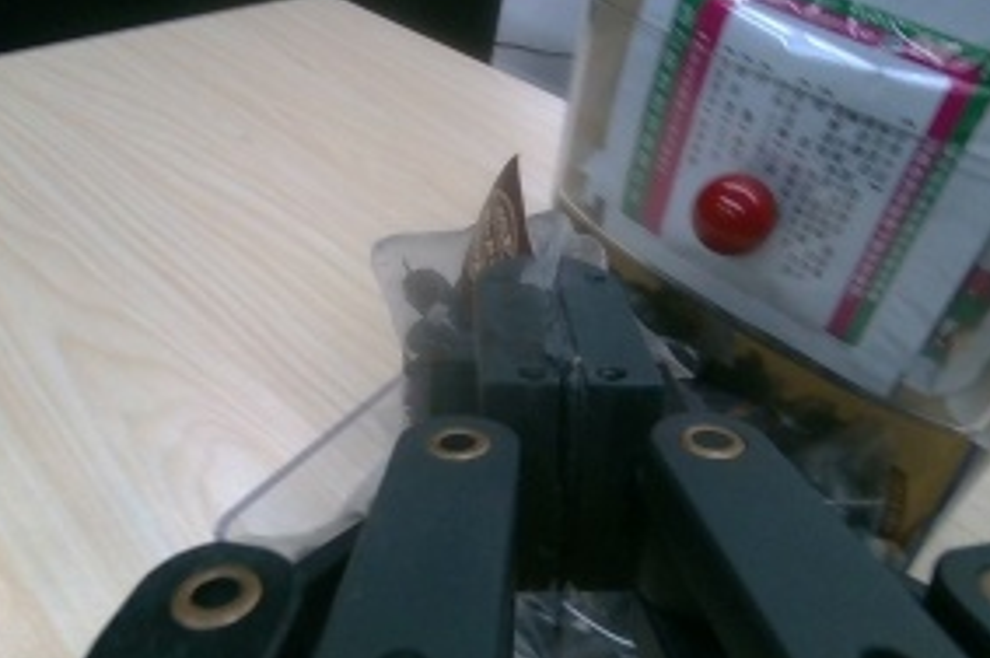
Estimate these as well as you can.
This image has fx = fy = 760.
The real width of the small red knob is roughly 1.6 cm.
The camera's distance to the small red knob comes out to 15.6 cm.
